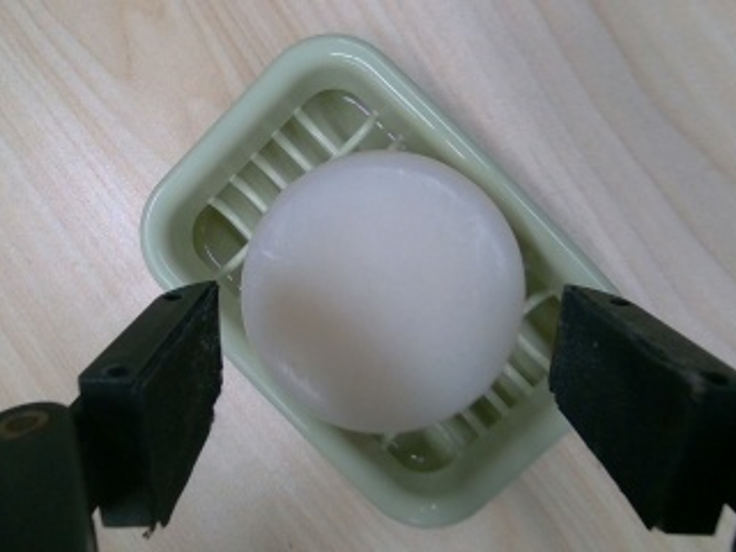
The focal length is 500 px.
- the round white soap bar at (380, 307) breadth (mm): 63
